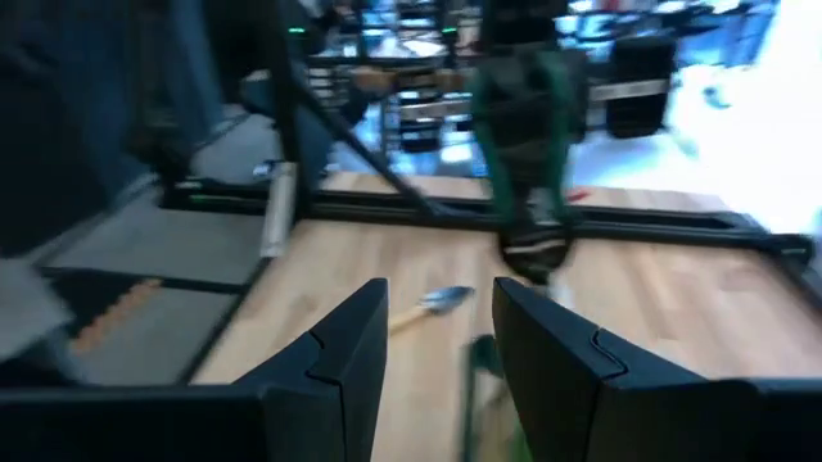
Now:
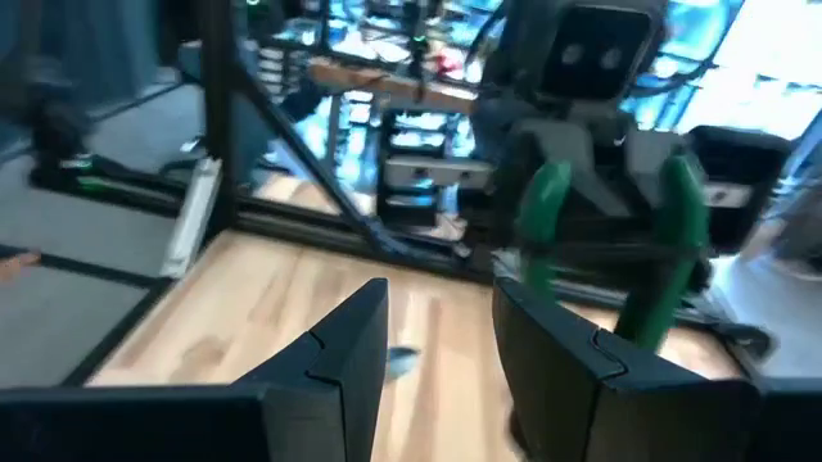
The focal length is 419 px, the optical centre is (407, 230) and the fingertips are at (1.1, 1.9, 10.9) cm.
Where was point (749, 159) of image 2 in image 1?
[650, 58]
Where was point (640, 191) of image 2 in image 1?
[553, 96]
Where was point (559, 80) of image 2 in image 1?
[503, 33]
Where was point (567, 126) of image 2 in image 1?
[506, 60]
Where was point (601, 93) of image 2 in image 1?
[538, 35]
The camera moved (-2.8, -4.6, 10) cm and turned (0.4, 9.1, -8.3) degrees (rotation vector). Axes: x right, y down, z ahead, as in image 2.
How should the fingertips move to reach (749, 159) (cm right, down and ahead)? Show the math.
Same point in image 1: (650, 58)
Lens distortion: small
Corrected for the turn = (650, 58) rotated by (-0.4, -9.1, 8.3) degrees = (587, 104)
Shift in x = 587 - 749 = -162 px
Pixels from centre = 587 - 407 = 180 px
Depth = (focal length * move right - pixels from centre * move ahead) / shift = (419 * (-2.8) - 180 * 10) / (-162) = (-1173.2 - 1800) / (-162) = -2973.2 / (-162) = 18.4 cm
Right of the camera ≈ 15.3 cm
Down from the camera ≈ -3.1 cm
From the fingertips = (right, down, depth) - fingertips = (15.3, -3.1, 18.4) - (1.1, 1.9, 10.9) = (14.2, -5.0, 7.5) cm
Between the fingers? no
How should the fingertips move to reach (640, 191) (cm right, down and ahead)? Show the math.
Same point in image 1: (553, 96)
Lens distortion: small
Corrected for the turn = (553, 96) rotated by (-0.4, -9.1, 8.3) degrees = (498, 122)
Shift in x = 498 - 640 = -142 px
Pixels from centre = 498 - 407 = 91 px
Depth = (focal length * move right - pixels from centre * move ahead) / shift = (419 * (-2.8) - 91 * 10) / (-142) = (-1173.2 - 910) / (-142) = -2083.2 / (-142) = 14.7 cm
Right of the camera = (x - centre x) * depth / focal length = (640 - 407) * 14.7 / 419 = 8.2 cm
Down from the camera = (y - centre y) * depth / focal length = (191 - 230) * 14.7 / 419 = -1.4 cm
From the fingertips = (right, down, depth) - fingertips = (8.2, -1.4, 14.7) - (1.1, 1.9, 10.9) = (7.1, -3.3, 3.8) cm
Between the fingers? no
